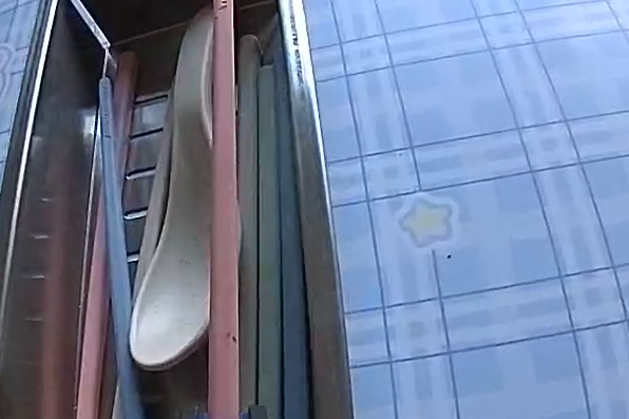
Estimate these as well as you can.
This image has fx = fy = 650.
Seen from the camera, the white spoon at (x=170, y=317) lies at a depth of 17.5 centimetres.
